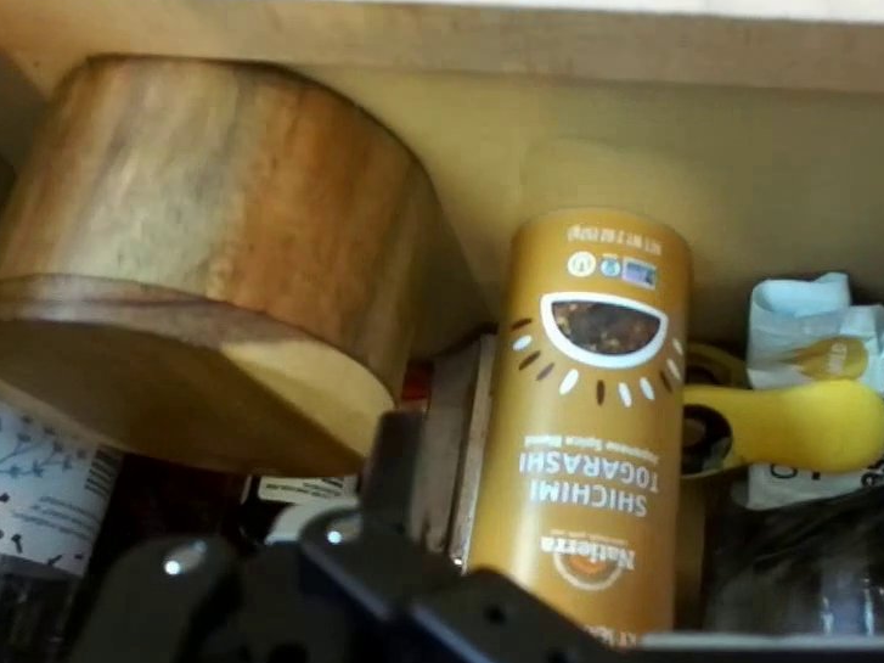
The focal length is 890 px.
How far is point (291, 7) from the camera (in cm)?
16.5
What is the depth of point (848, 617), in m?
0.311
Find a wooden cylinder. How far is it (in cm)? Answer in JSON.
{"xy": [193, 307], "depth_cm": 16.4}
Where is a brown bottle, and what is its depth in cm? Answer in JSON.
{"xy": [578, 489], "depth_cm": 19.3}
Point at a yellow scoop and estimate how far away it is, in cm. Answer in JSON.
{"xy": [816, 426], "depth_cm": 25.7}
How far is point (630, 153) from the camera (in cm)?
19.7
